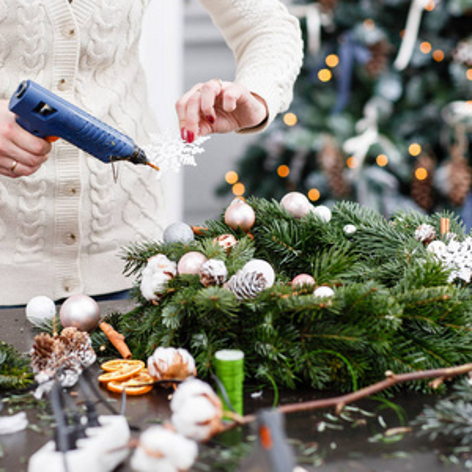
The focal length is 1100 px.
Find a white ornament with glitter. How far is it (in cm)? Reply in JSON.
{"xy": [172, 151], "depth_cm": 139.9}
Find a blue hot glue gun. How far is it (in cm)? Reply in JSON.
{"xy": [71, 125], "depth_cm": 129.2}
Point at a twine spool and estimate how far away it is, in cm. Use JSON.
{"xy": [232, 376], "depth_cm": 105.9}
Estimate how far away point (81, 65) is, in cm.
155.3
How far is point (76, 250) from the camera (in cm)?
158.2
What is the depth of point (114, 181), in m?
1.600
